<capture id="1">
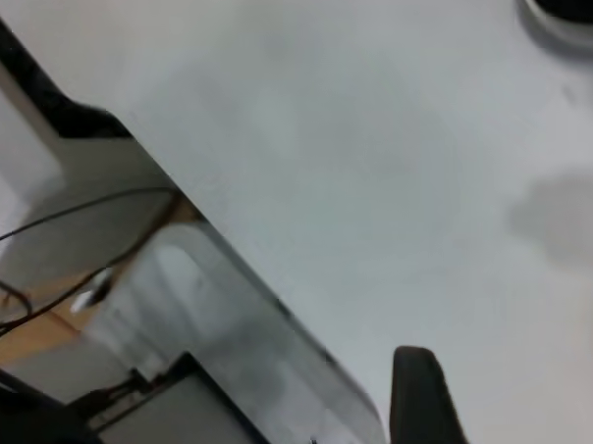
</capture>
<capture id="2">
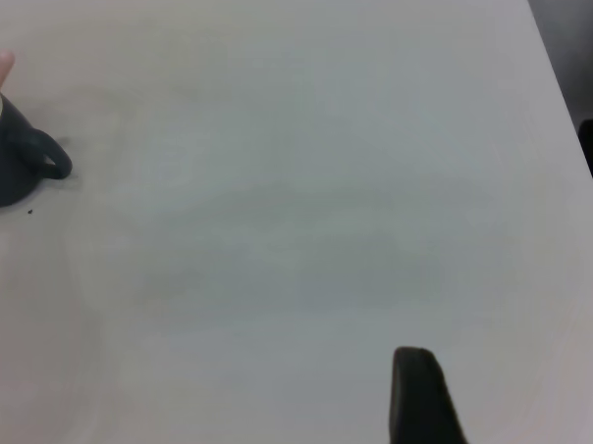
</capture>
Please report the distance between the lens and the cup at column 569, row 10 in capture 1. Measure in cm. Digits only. 35.6
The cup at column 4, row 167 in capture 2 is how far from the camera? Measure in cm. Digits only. 52.8
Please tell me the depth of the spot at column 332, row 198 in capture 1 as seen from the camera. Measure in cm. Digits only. 43.5
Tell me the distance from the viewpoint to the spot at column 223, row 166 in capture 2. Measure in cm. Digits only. 57.6
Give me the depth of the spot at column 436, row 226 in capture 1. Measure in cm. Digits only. 40.9
